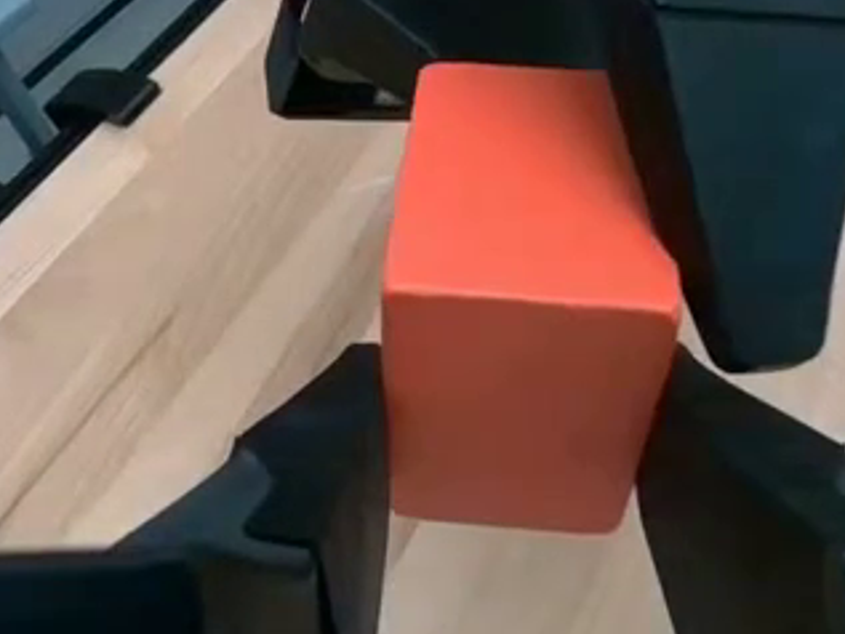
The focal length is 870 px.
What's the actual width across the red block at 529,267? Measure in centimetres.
roughly 2.9 centimetres
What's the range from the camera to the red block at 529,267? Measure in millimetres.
roughly 86 millimetres
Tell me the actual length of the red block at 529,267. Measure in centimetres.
roughly 5.6 centimetres
